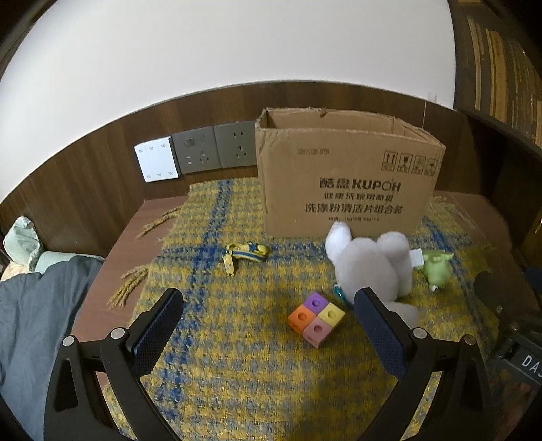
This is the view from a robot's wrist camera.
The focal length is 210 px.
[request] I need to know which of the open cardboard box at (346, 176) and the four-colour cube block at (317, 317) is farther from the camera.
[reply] open cardboard box
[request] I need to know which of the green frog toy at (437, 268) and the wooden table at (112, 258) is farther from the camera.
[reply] wooden table
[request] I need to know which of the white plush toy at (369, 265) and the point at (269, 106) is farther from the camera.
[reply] point at (269, 106)
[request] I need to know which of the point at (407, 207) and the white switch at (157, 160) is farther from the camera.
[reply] white switch at (157, 160)
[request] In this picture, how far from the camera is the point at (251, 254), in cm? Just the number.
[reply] 24.6
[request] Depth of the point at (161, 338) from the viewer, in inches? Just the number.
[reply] 3.0
